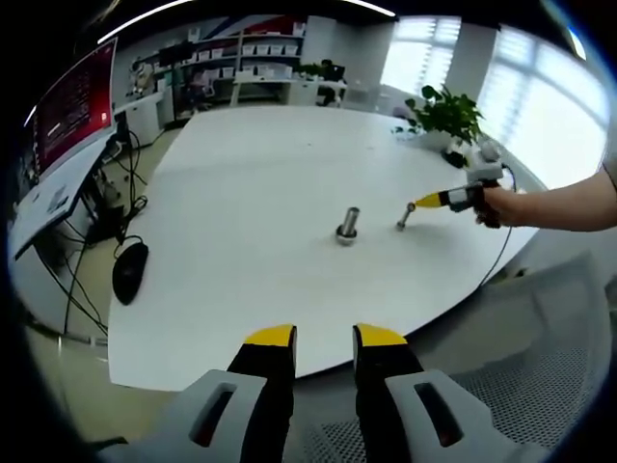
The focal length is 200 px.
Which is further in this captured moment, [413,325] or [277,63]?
[277,63]

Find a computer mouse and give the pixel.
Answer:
[128, 273]

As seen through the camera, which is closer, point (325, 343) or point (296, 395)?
point (296, 395)

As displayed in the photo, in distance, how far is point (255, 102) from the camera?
12.032 feet

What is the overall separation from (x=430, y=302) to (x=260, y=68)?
5628 millimetres

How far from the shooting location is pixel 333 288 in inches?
11.40

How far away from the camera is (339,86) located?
2.754m

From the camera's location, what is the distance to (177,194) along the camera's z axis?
1.237ft

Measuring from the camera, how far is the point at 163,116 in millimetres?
2380

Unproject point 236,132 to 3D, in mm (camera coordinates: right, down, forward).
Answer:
(-304, -372, 636)

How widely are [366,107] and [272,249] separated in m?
4.002

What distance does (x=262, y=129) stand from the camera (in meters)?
0.670

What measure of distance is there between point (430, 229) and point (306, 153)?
1.297ft

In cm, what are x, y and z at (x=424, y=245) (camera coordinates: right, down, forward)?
(21.3, 2.2, 37.9)

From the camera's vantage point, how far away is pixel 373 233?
379 millimetres

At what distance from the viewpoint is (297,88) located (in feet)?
7.990

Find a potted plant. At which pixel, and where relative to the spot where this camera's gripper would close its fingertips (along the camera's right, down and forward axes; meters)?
(445, 115), offset (0.575, -0.594, 0.559)

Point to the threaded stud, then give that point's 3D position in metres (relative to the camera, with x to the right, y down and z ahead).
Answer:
[349,225], at (0.047, -0.015, 0.326)

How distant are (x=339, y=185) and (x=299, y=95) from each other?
2852mm

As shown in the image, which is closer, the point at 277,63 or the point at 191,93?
the point at 191,93
